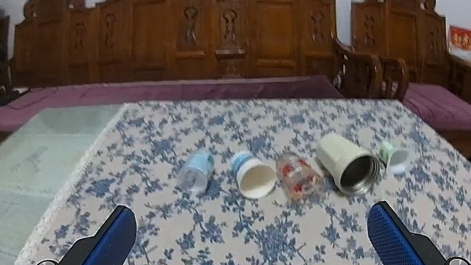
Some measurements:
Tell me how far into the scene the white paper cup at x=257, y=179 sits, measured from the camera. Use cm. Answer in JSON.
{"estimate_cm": 52.3}
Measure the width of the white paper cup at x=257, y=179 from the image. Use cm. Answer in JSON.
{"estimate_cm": 6.9}
